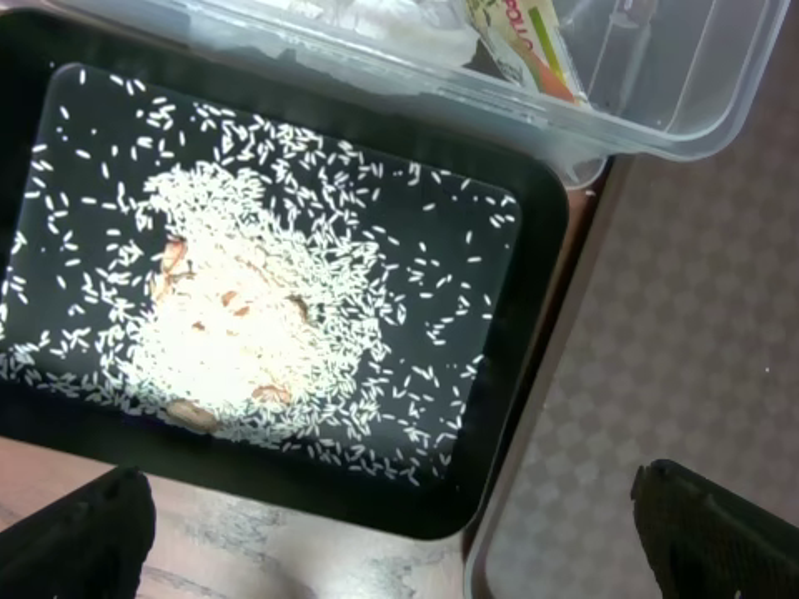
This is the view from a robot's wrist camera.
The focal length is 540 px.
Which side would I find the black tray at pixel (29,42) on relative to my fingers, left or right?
left
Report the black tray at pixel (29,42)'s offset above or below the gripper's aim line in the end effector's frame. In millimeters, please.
71 millimeters up
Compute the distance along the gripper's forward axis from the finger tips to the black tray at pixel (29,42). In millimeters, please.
~199 millimeters
